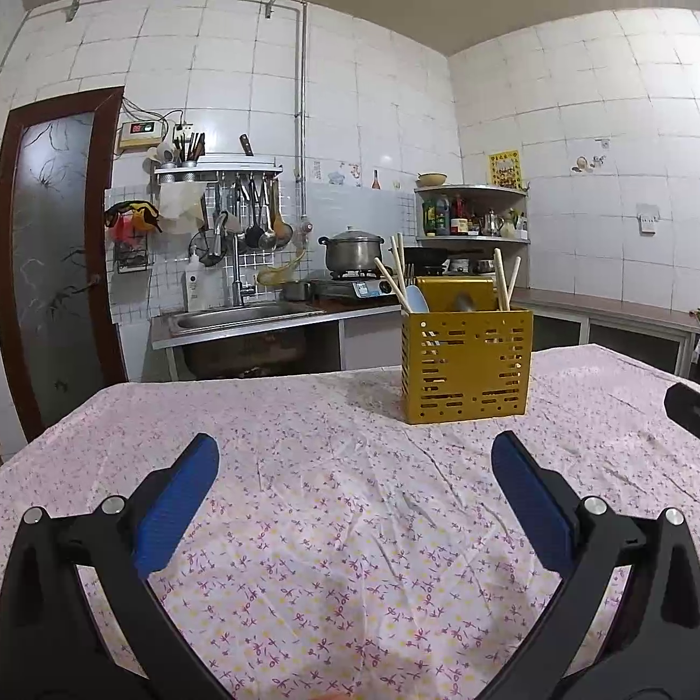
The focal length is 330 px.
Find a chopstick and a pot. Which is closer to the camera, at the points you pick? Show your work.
Chopstick: pixel (402, 297), depth ≈ 38.7 cm
Pot: pixel (351, 251), depth ≈ 133.5 cm
Depths: 38.7 < 133.5
Answer: chopstick
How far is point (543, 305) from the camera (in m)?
1.35
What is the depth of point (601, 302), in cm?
132.2
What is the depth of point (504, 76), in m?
1.60
